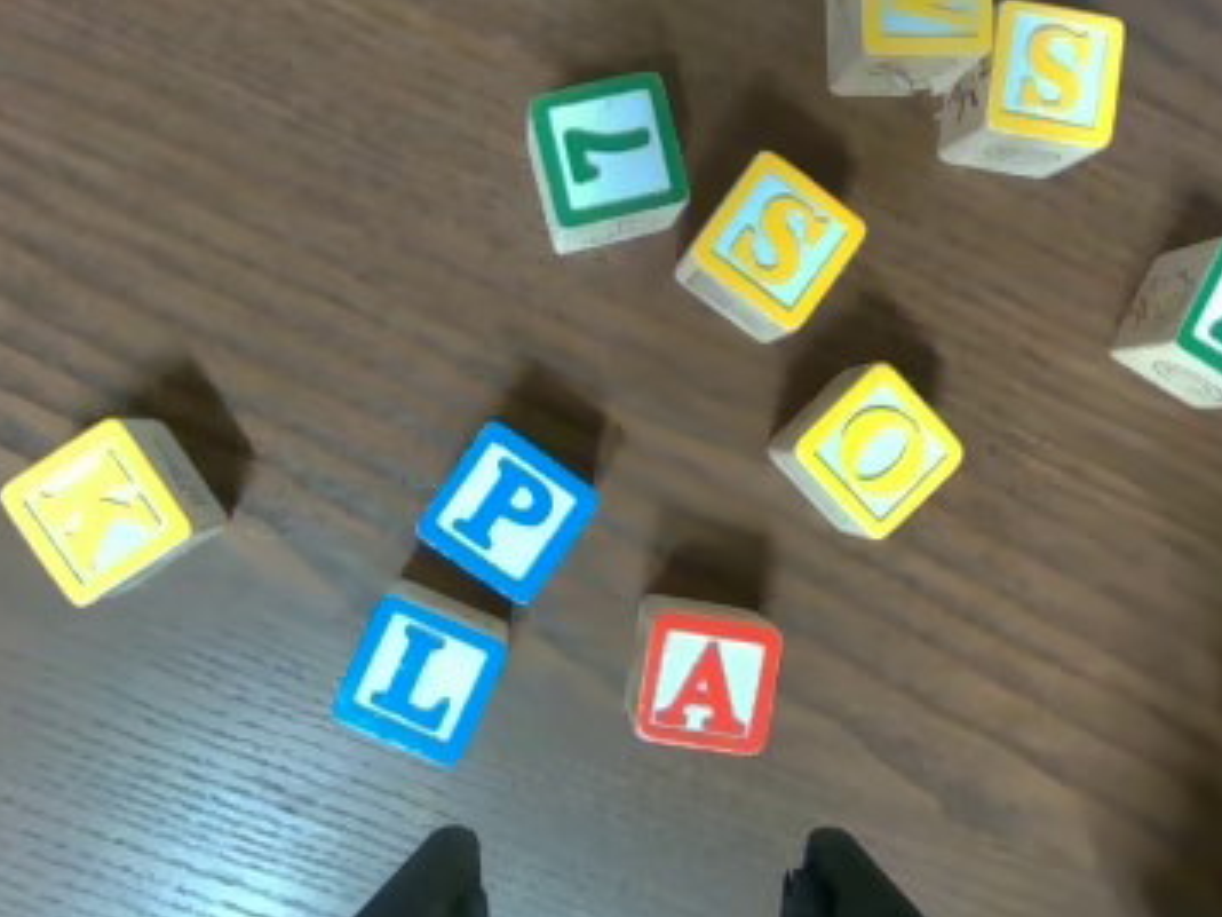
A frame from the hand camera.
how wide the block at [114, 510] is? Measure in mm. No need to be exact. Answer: approximately 36 millimetres
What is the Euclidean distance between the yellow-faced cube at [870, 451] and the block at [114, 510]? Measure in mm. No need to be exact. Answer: approximately 164 millimetres
